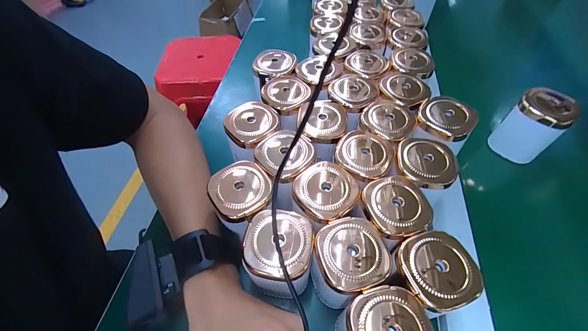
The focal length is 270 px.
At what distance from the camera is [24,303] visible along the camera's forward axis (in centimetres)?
26.2

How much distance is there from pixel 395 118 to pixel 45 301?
396mm

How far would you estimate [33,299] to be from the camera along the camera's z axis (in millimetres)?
266

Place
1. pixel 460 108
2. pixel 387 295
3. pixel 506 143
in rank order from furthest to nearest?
1. pixel 506 143
2. pixel 460 108
3. pixel 387 295

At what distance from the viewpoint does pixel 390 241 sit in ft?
0.729

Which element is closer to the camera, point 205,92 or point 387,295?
point 387,295

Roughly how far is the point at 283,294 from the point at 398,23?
1.303 ft

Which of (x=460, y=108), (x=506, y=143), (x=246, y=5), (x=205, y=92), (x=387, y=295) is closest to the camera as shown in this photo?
(x=387, y=295)

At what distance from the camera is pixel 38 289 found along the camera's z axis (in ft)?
0.877

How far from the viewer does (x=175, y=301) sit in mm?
224

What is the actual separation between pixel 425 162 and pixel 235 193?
0.586ft

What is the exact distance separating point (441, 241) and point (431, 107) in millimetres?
148

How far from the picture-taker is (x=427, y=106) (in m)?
0.291

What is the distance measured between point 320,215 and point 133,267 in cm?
17.1

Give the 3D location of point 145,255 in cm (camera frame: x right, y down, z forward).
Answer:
(-13.3, 8.1, 24.5)

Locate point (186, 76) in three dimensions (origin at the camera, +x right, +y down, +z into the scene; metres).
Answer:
(-0.344, -0.283, 0.872)

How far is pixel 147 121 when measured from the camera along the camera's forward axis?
290 millimetres

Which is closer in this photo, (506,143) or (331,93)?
(331,93)

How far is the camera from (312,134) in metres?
0.277

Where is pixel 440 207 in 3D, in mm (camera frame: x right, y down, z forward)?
(147, 42, 274)

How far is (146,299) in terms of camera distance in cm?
22.1

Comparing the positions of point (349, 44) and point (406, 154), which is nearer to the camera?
point (406, 154)

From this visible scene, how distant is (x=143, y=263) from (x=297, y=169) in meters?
0.160
